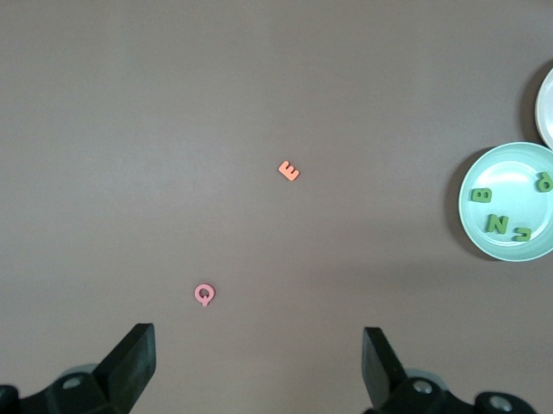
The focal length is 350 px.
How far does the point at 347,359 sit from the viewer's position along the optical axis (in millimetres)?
615

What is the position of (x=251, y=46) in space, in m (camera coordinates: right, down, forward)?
(-0.042, -0.271, 0.599)

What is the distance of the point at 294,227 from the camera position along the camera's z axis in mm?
609

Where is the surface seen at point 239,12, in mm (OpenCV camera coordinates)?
(-63, -329, 597)

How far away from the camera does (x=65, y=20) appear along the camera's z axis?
604 mm

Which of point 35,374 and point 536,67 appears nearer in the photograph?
point 536,67

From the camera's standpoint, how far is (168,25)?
600 mm

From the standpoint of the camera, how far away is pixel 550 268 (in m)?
0.60

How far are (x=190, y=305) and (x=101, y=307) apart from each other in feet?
0.52

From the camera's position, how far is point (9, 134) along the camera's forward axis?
613 millimetres

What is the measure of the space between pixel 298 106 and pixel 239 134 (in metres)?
0.11

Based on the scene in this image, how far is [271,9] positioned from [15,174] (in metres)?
0.53

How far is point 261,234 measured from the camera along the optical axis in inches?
24.04

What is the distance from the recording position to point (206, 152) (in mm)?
607

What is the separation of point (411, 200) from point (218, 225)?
33.5 cm

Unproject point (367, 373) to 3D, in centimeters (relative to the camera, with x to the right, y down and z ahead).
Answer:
(3.7, 6.7, 14.0)

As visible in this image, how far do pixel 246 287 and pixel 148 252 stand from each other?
181 millimetres

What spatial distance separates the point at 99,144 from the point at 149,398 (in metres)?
0.46

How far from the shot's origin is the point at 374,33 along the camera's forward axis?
0.59 metres
